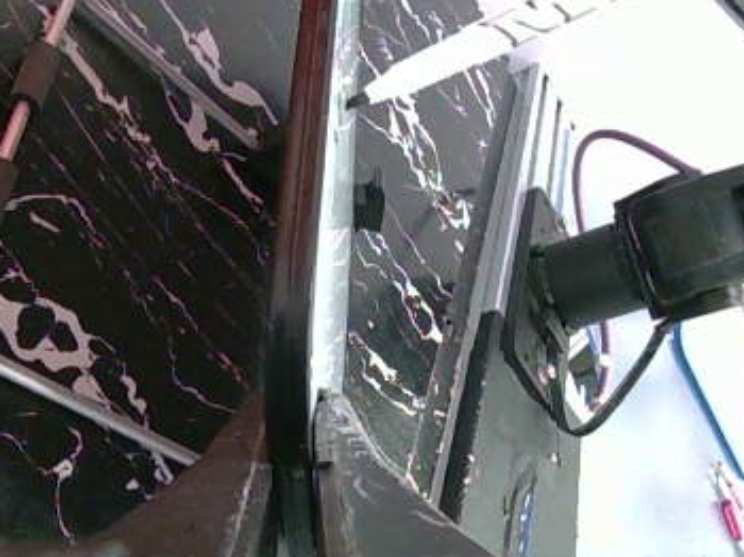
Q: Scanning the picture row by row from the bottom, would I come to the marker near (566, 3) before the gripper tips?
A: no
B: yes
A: A: no
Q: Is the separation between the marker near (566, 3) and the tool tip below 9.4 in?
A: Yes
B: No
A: A: Yes
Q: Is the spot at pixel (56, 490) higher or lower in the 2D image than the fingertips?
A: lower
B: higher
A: A: lower
